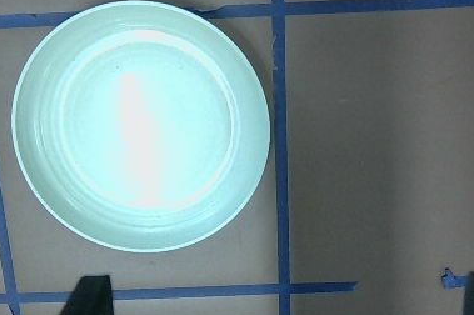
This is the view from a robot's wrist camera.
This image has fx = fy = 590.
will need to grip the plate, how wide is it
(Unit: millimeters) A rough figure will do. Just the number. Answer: 197
